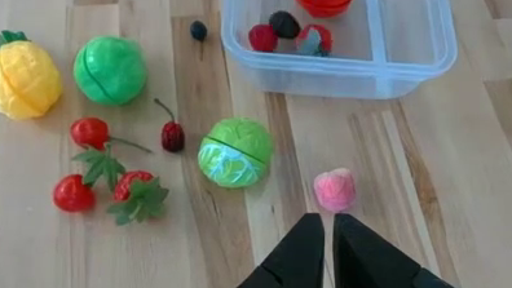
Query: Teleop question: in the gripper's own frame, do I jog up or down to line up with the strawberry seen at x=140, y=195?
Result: Down.
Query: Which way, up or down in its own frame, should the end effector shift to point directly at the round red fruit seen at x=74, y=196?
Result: Down.
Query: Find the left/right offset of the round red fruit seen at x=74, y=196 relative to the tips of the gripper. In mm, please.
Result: Left by 162mm.
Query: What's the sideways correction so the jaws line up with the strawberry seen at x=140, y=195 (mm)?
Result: Left by 117mm.
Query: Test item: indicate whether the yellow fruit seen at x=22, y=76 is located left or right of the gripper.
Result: Left.
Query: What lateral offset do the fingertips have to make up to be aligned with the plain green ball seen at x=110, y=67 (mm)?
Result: Left by 145mm.
